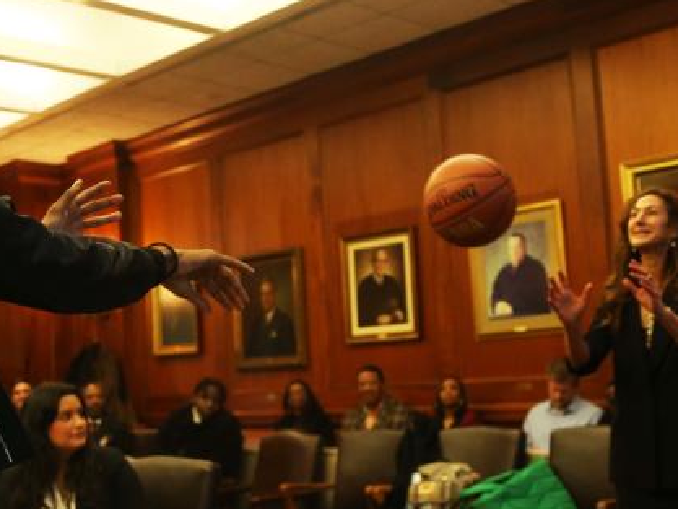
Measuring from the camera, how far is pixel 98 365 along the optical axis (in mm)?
8692

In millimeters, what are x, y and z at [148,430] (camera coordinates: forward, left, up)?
(8095, 1519, -1399)

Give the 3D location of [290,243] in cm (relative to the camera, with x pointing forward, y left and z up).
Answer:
(779, 37, 9)

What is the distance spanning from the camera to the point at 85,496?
3.38 metres

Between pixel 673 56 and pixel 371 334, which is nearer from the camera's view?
pixel 673 56

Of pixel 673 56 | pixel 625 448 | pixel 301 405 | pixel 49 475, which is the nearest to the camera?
pixel 625 448

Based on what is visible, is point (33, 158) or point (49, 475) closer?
point (49, 475)

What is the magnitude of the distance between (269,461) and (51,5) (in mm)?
3092

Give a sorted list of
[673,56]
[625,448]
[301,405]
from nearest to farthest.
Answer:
[625,448] → [673,56] → [301,405]

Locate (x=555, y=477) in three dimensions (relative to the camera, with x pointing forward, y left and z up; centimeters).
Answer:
(453, -94, -97)

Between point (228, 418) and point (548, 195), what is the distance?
2.57 m

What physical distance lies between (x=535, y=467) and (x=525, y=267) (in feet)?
6.69

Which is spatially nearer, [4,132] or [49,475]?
[49,475]

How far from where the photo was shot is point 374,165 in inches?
285

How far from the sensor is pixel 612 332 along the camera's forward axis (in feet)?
9.46

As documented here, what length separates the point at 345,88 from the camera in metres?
7.33

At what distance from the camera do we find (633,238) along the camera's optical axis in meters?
2.89

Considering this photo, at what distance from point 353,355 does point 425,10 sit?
2.44 m

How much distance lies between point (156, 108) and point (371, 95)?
68.9 inches

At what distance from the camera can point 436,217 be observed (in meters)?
3.83

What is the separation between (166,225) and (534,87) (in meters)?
3.68

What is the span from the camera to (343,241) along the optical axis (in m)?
7.37

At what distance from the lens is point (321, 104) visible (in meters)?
7.55
